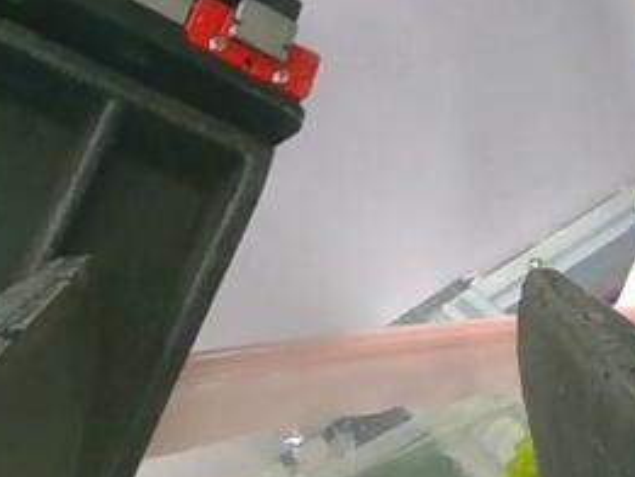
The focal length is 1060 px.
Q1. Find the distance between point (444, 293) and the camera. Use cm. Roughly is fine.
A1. Depth: 70 cm.

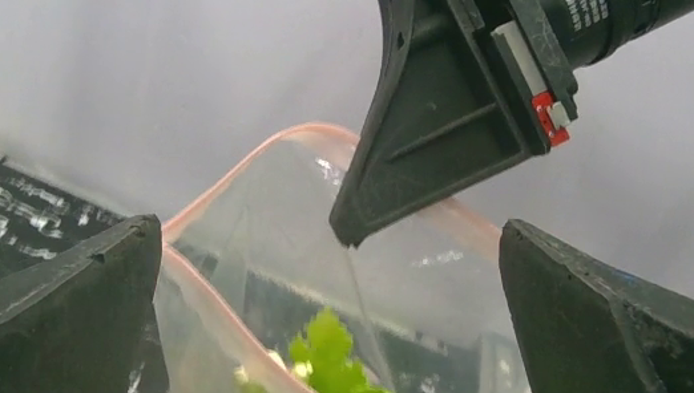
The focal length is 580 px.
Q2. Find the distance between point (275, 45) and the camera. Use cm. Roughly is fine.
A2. Depth: 64 cm.

